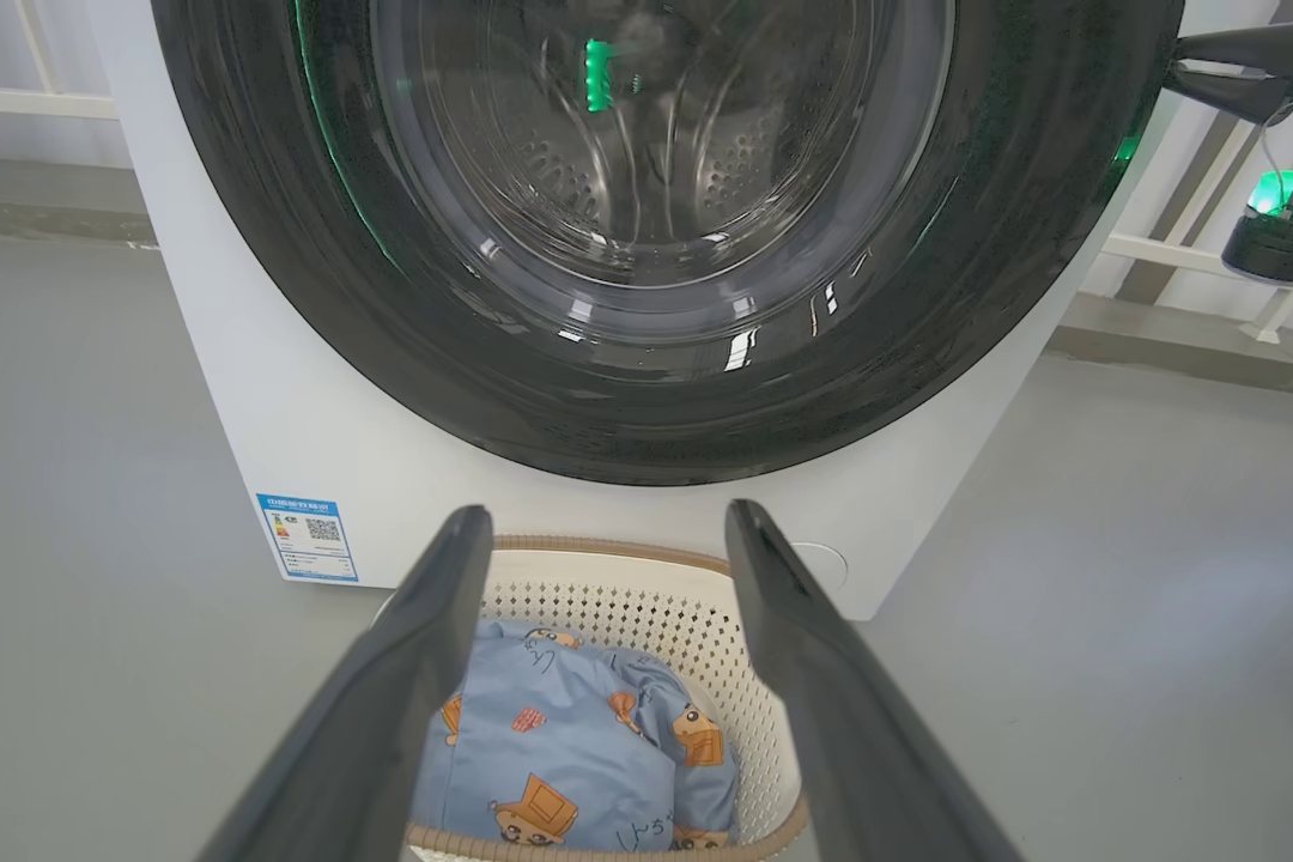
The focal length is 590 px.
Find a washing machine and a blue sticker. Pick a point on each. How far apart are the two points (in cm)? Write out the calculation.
Washing machine: at (629, 259), depth ≈ 40.2 cm
Blue sticker: at (304, 522), depth ≈ 50.3 cm
Gap across the image ≈ 34.0 cm
Depth gap = 50.3 - 40.2 = 10.1 cm
Distance = sqrt(gap across the image^2 + depth gap^2) = sqrt(34.0^2 + 10.1^2) = 35.5 cm
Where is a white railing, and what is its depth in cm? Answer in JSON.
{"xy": [70, 103], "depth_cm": 101.6}
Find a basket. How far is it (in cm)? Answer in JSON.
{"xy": [639, 596], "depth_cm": 51.2}
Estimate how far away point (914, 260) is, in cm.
32.7
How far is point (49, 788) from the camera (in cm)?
40.4
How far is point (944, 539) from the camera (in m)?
0.734
